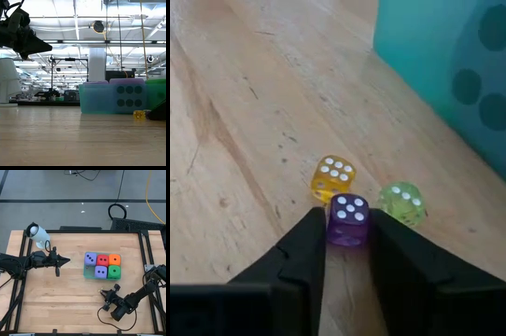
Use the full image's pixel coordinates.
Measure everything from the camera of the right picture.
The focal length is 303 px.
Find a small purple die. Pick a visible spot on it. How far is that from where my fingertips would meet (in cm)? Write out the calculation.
Where the fingertips would meet: pixel (344, 219), depth ≈ 10.9 cm
Small purple die: pixel (348, 221), depth ≈ 9.3 cm
Forward = object depth − fingertip depth = 9.3 − 10.9 = -1.6 cm
Right of the fingertips ≈ 0.0 cm
Down from the fingertips ≈ -0.2 cm
Straight-line distance = √(forward² + right² + down²) = √((-1.6)² + 0.0² + (-0.2)²) = 1.6 cm
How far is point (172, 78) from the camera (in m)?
0.146
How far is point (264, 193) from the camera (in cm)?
11.3
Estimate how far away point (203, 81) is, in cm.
14.9
